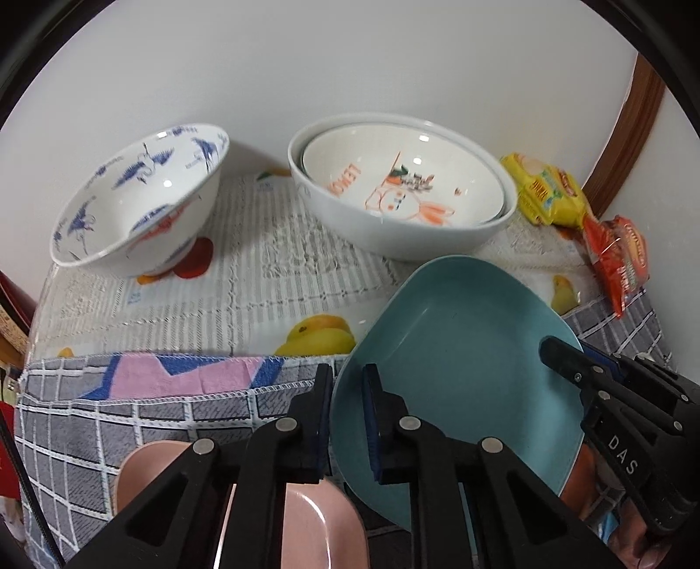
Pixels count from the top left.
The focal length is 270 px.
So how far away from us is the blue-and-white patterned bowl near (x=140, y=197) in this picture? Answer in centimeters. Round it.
Roughly 21 centimetres from the viewpoint.
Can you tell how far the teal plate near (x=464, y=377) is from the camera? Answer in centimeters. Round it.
I'd estimate 14 centimetres.
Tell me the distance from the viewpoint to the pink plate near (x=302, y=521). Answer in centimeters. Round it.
It's roughly 10 centimetres from the lens.
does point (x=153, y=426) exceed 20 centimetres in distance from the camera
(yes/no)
No.
